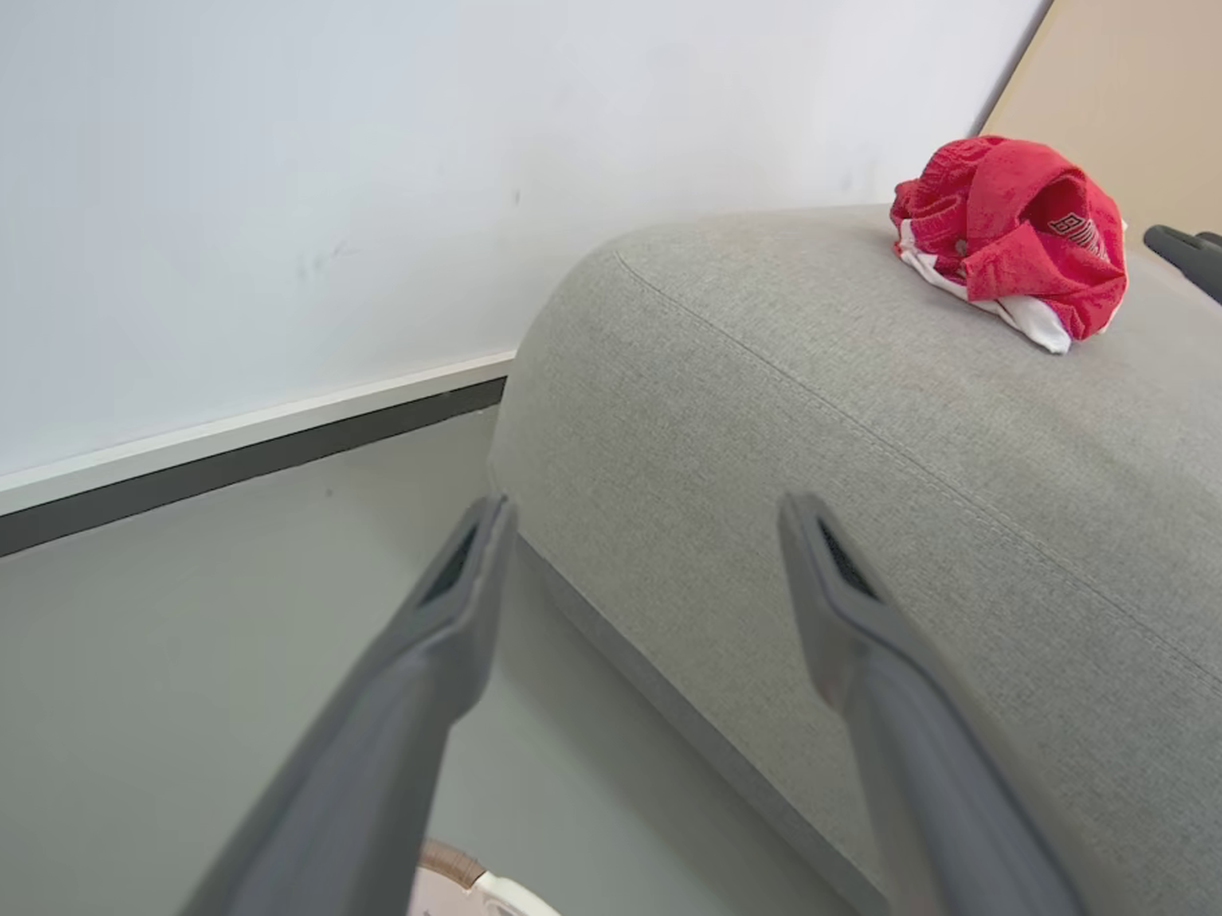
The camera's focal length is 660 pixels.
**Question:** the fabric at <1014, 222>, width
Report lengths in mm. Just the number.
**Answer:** 100

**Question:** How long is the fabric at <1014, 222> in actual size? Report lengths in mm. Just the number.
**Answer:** 158

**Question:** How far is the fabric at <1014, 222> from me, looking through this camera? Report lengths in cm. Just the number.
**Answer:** 39.7

